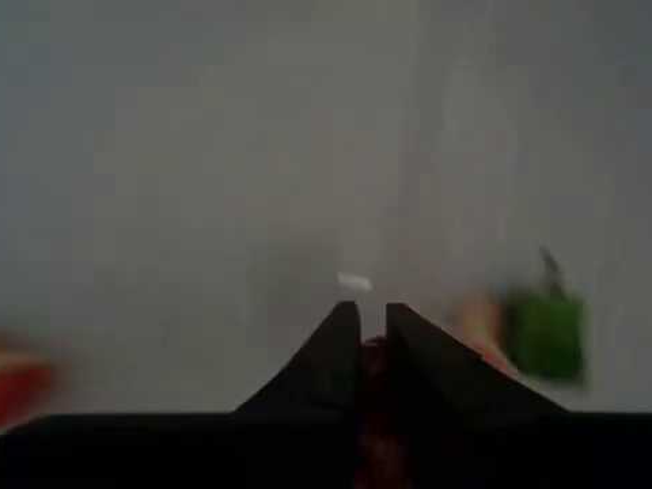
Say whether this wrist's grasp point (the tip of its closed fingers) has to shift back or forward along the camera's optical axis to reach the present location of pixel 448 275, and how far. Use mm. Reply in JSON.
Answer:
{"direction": "forward", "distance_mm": 83}

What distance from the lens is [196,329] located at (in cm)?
17.7

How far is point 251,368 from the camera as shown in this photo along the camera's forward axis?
7.05 inches

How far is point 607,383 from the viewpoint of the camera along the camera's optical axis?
198mm

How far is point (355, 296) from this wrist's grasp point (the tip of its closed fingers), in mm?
77

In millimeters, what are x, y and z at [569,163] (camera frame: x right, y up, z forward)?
(114, 38, 203)

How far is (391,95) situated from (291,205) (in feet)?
0.218

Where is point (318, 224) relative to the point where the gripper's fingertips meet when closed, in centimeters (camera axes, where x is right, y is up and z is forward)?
(-1.6, 2.8, 7.7)

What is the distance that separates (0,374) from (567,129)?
259 mm

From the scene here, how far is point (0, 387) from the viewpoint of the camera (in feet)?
0.531

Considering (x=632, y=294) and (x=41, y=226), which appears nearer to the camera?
(x=41, y=226)

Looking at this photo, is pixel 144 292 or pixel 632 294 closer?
pixel 144 292

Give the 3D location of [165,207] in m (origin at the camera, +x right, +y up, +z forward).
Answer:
(-0.065, 0.015, 0.179)

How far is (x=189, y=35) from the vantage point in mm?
184

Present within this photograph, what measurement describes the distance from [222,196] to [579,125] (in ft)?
0.552

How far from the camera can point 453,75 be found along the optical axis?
0.198m

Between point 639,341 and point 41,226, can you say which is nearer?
point 41,226

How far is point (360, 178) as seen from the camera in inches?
7.47

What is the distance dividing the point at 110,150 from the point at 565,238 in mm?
202

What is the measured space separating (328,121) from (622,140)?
14.3cm

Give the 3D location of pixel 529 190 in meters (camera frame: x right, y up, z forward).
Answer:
(0.093, 0.025, 0.199)

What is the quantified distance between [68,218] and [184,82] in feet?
0.234

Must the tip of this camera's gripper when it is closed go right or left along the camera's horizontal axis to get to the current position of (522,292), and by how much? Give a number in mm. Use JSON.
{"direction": "right", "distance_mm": 76}

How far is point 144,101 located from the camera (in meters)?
0.181

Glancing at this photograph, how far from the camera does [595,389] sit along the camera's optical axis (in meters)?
0.197
